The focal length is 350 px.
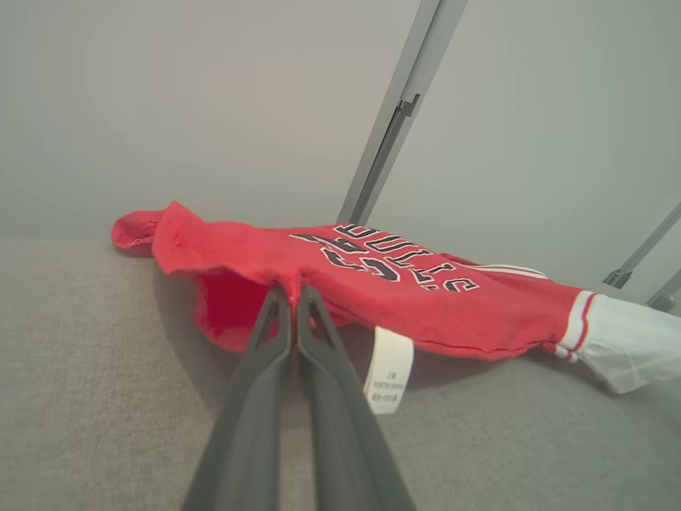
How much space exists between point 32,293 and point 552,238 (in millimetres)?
1044

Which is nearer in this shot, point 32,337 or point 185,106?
point 32,337

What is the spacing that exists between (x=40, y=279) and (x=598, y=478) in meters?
0.351

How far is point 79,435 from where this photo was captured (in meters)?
0.123

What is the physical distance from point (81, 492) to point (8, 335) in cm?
9.1

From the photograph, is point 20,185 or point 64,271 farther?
point 20,185

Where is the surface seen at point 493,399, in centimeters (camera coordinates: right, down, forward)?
(10.0, 9.5, 23.4)

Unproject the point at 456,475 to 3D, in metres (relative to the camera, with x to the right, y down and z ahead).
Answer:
(0.058, 0.110, 0.174)

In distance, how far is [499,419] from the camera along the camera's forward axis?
0.220 m

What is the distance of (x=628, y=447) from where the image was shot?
24.5 centimetres

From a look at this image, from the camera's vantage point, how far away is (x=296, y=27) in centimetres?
44.5

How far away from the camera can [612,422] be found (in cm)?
26.2

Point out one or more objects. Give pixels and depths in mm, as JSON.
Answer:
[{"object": "garment", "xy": [448, 313], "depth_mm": 219}]

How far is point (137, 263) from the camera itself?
0.226 meters

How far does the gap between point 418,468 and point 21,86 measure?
530 millimetres

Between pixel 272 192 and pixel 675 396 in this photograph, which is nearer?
pixel 675 396

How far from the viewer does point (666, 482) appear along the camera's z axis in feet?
0.753

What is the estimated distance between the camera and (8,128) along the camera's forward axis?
0.364 meters
